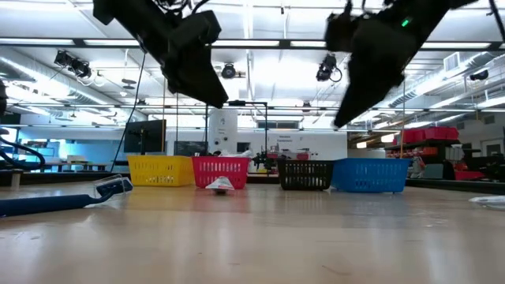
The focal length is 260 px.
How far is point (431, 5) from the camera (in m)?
0.285
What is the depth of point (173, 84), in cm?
46.4
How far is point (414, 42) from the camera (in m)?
0.232
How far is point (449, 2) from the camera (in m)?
0.290
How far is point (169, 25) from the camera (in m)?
0.359
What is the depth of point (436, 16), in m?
0.291
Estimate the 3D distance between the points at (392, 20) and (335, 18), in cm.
6.5
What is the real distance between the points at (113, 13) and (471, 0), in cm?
45.1
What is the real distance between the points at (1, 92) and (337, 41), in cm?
51.0
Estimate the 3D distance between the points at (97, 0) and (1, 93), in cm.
22.1
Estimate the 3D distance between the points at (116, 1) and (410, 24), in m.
0.368
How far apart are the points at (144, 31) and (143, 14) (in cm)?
2.3
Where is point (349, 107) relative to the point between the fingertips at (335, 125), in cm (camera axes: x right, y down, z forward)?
1.2, -2.1, -1.7
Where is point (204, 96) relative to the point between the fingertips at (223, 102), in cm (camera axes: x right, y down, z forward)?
-3.2, -1.2, 1.2
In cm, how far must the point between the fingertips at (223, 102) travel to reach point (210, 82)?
4.6
